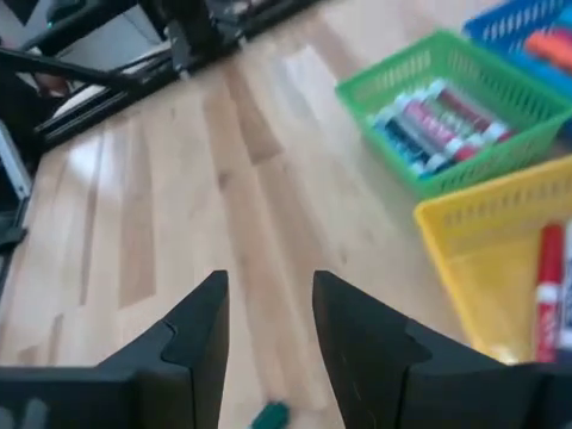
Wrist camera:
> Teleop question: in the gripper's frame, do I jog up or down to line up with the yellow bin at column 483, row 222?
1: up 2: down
2
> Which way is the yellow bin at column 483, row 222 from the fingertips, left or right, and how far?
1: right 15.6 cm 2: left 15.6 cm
1
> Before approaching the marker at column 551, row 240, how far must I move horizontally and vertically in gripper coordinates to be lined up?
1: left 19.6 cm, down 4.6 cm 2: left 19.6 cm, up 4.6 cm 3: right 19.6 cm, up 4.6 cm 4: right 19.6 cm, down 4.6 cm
4
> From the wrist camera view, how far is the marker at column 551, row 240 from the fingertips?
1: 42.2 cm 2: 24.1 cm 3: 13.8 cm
2
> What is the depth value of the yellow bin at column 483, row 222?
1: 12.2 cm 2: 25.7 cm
2
